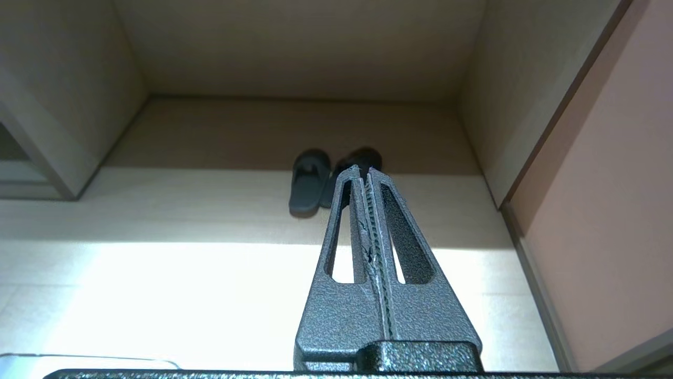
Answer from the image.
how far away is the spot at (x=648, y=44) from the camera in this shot ~20.0 inches
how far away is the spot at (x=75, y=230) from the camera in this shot ~33.7 inches
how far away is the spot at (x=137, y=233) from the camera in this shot ~33.7 inches
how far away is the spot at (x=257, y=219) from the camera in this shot ~35.2 inches
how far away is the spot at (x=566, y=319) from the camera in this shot ~26.9 inches
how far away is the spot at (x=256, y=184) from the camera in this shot ~38.5 inches
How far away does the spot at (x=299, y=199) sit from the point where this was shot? ~35.9 inches
